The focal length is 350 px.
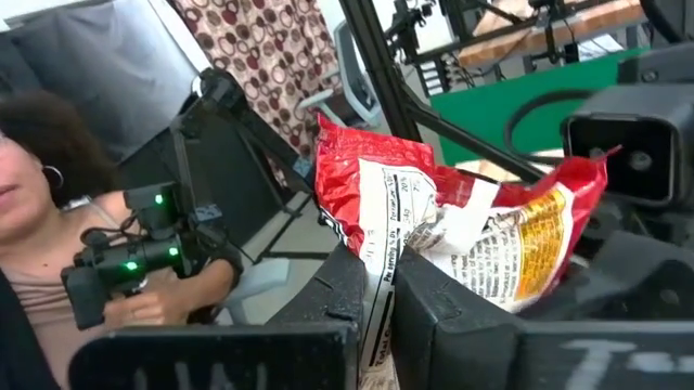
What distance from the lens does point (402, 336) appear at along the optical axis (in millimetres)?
76

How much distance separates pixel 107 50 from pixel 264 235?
150.5 cm

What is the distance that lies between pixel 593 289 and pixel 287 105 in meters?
2.660

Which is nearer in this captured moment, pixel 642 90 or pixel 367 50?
pixel 642 90

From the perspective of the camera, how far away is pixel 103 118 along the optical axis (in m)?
1.714

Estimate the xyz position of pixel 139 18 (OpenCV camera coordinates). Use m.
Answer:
(-1.069, -0.912, 1.818)

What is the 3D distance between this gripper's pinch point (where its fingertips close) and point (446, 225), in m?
0.022

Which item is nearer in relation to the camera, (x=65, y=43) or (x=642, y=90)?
(x=642, y=90)

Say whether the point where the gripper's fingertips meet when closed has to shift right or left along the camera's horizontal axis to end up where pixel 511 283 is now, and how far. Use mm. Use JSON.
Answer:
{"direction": "right", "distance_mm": 43}

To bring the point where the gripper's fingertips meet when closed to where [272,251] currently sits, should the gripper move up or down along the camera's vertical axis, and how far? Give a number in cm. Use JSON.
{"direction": "down", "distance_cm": 38.6}

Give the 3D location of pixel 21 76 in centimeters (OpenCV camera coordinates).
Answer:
(-136.8, -49.7, 147.7)

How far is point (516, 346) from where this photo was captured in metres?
0.035

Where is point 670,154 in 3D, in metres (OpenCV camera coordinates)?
(0.135, -0.016, 0.144)

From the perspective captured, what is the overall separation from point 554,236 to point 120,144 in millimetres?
2074

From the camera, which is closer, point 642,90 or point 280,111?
point 642,90

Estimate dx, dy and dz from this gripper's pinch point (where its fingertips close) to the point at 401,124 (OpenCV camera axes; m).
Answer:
(0.081, -0.130, 0.456)

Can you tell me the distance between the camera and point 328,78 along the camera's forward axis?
2891 mm

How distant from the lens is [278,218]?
2.807 m

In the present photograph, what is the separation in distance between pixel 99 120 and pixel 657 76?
205.5 cm

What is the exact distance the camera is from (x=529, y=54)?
4.391 feet

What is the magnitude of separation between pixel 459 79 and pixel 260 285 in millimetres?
1306

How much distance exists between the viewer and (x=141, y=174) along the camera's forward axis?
6.146 ft

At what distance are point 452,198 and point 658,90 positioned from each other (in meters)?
0.120

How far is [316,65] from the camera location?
9.377ft

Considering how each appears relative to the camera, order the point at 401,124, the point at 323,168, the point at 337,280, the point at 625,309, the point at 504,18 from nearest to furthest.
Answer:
the point at 337,280 < the point at 323,168 < the point at 625,309 < the point at 401,124 < the point at 504,18

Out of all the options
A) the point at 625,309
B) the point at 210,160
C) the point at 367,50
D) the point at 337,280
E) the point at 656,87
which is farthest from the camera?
the point at 210,160

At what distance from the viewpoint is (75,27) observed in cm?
161.6
